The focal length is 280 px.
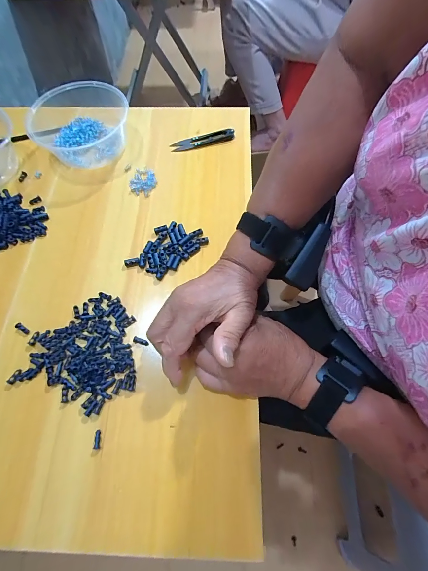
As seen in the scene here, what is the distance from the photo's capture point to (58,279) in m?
0.351

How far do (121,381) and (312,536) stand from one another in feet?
2.135

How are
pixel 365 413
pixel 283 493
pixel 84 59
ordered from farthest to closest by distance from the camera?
pixel 84 59 → pixel 283 493 → pixel 365 413

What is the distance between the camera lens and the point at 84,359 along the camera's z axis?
12.15 inches

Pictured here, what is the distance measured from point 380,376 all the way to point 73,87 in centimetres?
56.8

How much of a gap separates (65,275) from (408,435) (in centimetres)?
39.2

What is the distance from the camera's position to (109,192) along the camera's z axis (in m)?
0.414

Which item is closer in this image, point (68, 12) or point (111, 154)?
point (111, 154)

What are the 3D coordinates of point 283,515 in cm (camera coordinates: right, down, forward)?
(16.3, 54.1, 65.3)

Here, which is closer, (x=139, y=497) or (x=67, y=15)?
(x=139, y=497)

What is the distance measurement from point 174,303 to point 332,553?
72.1cm

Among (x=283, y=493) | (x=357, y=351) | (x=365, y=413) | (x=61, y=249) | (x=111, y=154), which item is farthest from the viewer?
(x=283, y=493)

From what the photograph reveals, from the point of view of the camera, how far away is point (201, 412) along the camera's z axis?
0.956 feet

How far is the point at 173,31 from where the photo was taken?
3.504 ft

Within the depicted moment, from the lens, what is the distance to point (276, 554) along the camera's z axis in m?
0.613

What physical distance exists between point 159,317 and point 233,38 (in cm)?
95.0

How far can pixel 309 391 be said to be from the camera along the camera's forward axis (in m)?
0.258

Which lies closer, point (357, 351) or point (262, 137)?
point (357, 351)

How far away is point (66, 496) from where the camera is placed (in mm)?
259

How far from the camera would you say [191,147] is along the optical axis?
44.1 cm

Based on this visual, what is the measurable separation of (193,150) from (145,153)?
7.8 cm

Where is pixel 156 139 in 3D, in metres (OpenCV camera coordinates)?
(-0.094, -0.237, 0.449)

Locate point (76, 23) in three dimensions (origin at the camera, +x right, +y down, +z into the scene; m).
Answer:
(-0.570, -1.085, 1.147)
